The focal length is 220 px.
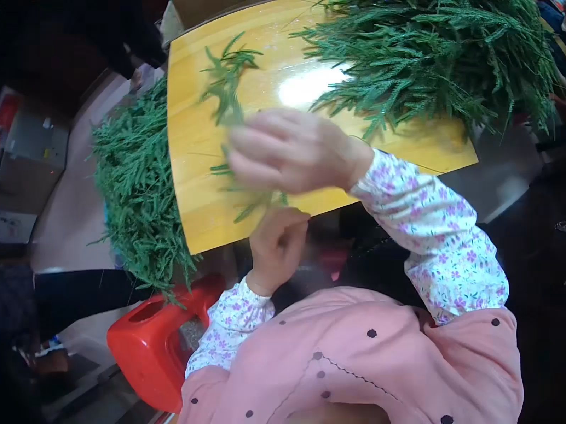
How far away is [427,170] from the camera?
1.058 feet

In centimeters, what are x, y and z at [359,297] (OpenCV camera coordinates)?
(12.0, 13.9, 31.7)

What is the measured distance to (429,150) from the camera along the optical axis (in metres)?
0.321

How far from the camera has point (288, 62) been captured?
36.3cm

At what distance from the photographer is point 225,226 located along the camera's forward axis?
364 millimetres

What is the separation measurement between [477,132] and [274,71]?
41.01 inches

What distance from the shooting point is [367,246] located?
16.11 inches

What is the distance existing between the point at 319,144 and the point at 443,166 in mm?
305

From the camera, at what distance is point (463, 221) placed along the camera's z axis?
0.627ft

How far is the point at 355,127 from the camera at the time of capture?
1.140ft

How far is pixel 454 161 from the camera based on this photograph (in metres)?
0.313

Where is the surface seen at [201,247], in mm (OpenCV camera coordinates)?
(-147, 62, 370)

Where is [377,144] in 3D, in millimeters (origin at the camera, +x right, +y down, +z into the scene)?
(159, -119, 338)

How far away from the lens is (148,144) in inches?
19.95
